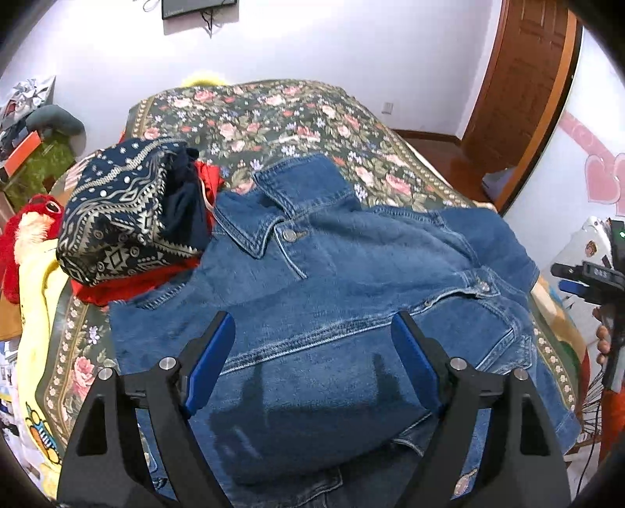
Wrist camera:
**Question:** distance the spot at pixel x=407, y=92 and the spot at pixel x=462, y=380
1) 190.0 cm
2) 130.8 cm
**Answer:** 1

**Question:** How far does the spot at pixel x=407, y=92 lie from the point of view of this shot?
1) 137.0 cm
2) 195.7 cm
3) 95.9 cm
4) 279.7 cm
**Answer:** 1

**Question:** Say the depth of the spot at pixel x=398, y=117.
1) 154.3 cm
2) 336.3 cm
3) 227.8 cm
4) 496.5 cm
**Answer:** 1

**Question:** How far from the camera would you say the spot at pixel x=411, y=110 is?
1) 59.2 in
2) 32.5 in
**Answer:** 1

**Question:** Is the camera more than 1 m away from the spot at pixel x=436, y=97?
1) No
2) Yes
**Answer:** 2

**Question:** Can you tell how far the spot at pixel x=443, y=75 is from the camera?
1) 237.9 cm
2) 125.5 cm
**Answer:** 2

